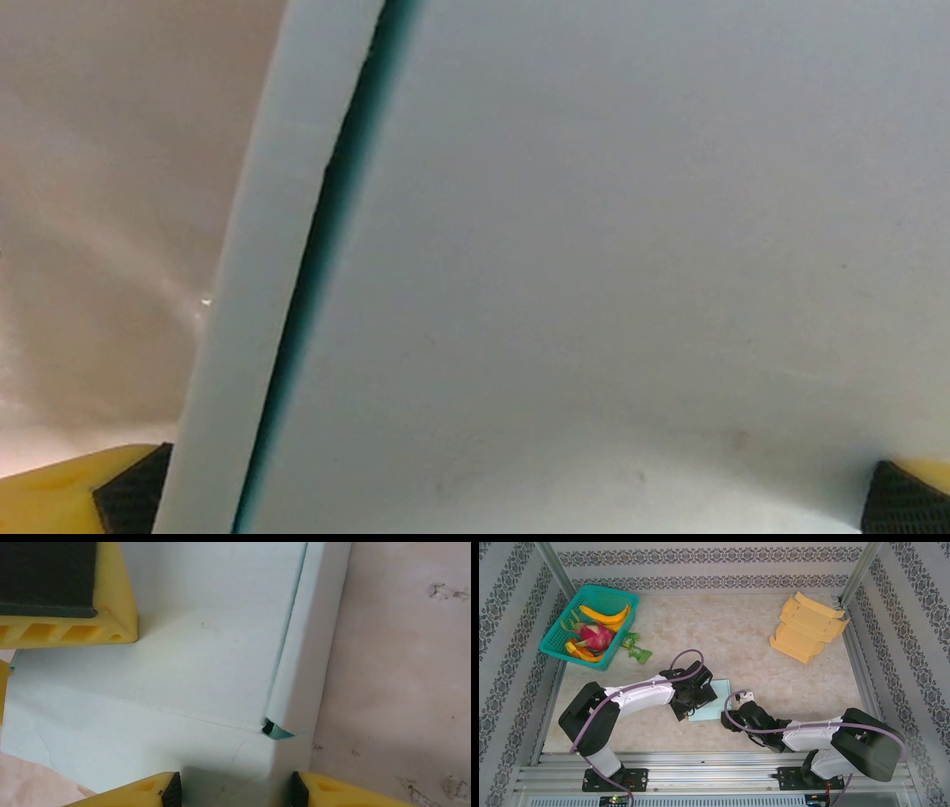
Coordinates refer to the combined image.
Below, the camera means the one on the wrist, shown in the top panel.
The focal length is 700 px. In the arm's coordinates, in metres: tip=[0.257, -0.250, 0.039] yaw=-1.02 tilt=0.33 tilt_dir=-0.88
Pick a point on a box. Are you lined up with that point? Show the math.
Box: at (677, 191)
Where the gripper would land: (528, 487)
Error right in the picture: about 0.016 m
Error up in the picture: about 0.042 m
Picture right, in the arm's axes = (cos(yaw), sin(yaw)) = (cos(-1.02), sin(-1.02)) = (0.523, -0.852)
Picture up, in the arm's axes = (-sin(yaw), cos(yaw)) = (0.852, 0.523)
Move = error right * picture right + error up * picture up = 0.016 * (0.523, -0.852) + 0.042 * (0.852, 0.523) = (0.044, 0.008) m
Target = tip + move = (0.257, -0.250) + (0.044, 0.008) = (0.301, -0.242) m
Distance to move = sqrt(0.044^2 + 0.008^2) = 0.045 m
Lined up (within 0.02 m)? 0.045 >= 0.02, so no
